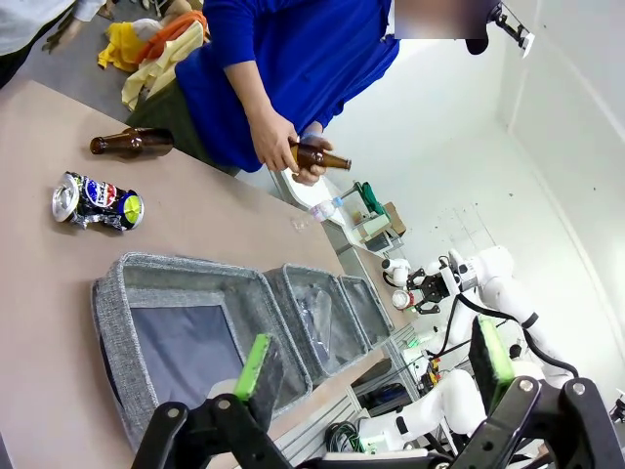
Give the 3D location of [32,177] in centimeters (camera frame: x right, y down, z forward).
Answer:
(-35.1, -7.8, 34.0)

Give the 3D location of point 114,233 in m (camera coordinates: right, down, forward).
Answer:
(-0.275, -0.010, 0.439)

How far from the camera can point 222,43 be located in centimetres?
60.9

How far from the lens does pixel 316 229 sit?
132.1cm

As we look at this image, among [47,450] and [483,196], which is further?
[483,196]

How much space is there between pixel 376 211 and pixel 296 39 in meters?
1.847

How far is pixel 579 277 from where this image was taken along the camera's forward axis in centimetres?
284.4

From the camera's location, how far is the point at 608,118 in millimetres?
1981

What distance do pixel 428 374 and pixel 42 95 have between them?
2.336 m

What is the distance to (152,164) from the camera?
23.68 inches

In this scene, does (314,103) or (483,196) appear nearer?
(314,103)

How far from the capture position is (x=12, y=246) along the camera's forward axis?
0.280 metres

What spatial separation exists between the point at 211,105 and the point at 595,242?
3645 millimetres

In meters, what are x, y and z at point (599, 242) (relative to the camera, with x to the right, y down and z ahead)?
(2.811, 0.028, 2.677)

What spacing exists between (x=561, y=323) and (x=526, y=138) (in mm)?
1984

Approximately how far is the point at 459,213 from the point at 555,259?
1.149 m

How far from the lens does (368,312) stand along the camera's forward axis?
45.20 inches

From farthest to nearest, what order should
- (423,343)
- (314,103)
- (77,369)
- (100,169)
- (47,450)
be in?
(423,343)
(314,103)
(100,169)
(77,369)
(47,450)

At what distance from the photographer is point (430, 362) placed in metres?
2.115

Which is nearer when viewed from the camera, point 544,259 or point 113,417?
point 113,417

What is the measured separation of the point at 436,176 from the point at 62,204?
3.806 metres

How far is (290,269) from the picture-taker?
2.230ft

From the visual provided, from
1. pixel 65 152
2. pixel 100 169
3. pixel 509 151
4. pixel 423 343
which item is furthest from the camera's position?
pixel 509 151
